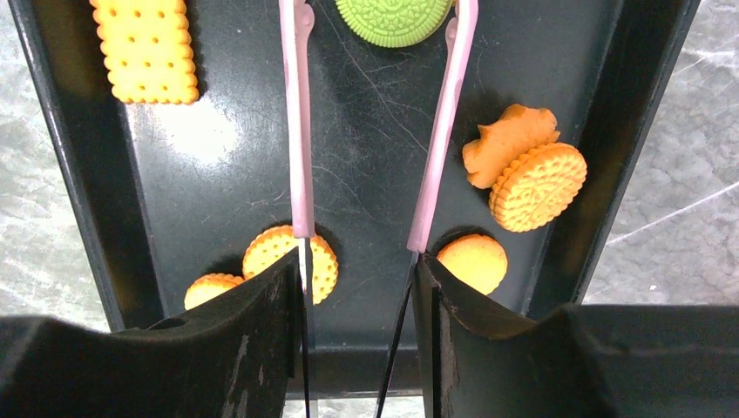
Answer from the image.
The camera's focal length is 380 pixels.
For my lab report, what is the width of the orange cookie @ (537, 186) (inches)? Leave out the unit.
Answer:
1.8
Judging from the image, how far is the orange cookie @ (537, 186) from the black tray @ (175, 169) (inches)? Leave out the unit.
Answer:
6.5
